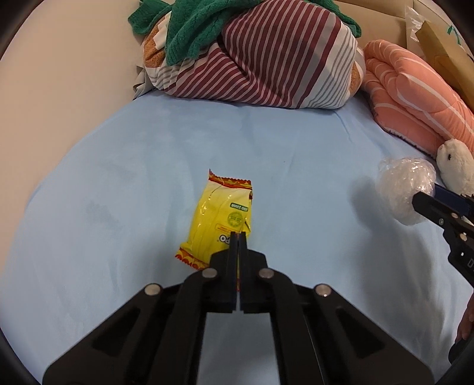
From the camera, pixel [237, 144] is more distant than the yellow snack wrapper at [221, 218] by 0.098m.
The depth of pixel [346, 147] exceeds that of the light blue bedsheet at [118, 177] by 0.031m.
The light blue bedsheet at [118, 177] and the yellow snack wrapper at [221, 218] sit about 0.165m from each other.
